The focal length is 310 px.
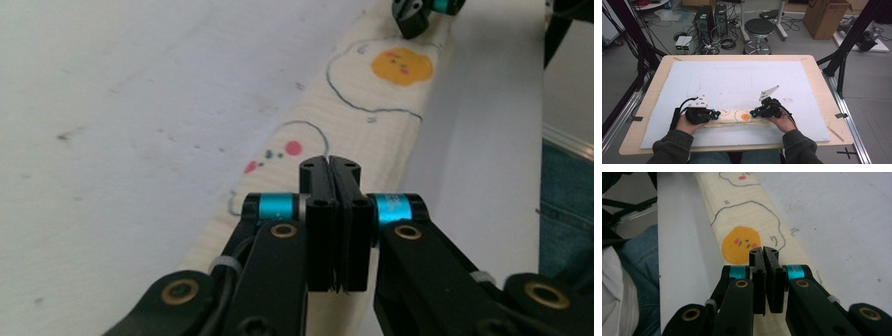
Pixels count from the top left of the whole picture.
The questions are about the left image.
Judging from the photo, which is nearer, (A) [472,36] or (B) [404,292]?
(B) [404,292]

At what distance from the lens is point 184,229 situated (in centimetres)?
14.9

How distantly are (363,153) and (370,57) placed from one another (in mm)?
76

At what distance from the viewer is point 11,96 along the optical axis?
0.601ft

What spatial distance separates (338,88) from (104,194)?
0.137 meters

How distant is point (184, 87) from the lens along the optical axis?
0.657 ft

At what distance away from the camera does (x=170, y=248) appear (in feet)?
0.470

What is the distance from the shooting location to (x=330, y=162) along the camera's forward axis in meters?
0.115

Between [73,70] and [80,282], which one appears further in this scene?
[73,70]

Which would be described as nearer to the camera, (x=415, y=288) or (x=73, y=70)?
(x=415, y=288)

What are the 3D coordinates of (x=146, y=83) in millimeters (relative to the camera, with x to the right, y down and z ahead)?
(-100, -56, 200)

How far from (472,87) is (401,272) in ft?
0.716

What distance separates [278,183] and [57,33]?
8.41 inches

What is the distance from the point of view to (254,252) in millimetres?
64

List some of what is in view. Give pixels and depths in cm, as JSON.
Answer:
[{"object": "cloth", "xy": [364, 104], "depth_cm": 16.8}]

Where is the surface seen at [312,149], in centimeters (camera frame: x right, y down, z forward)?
(0.7, -0.9, 14.3)

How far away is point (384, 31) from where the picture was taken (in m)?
0.200

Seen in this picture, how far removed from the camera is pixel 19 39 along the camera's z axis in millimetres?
211
